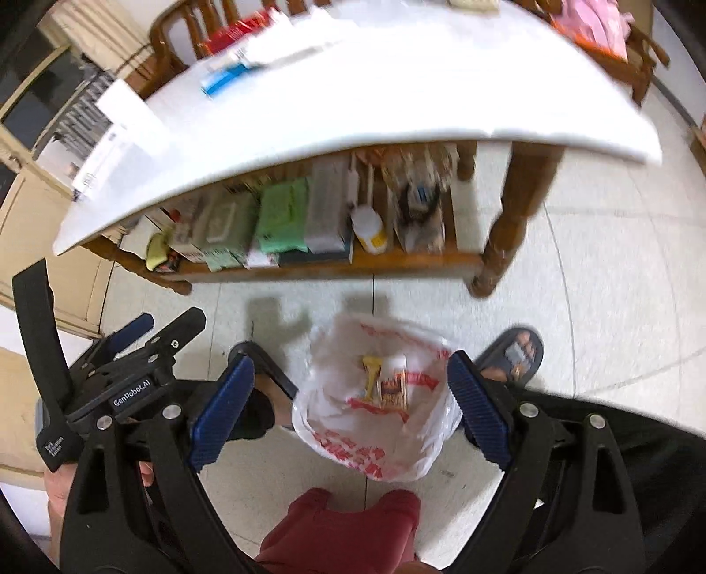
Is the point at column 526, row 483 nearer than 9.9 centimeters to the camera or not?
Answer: yes
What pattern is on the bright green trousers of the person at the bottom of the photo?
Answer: The trousers aren't green; they're plain dark red
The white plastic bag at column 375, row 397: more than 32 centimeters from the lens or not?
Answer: yes
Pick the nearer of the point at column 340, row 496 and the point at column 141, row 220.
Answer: the point at column 340, row 496
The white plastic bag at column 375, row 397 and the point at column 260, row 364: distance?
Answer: around 27.4 centimeters
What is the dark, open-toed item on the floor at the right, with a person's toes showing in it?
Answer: A sandal or slipper
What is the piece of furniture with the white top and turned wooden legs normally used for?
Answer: Putting things on, or eating at
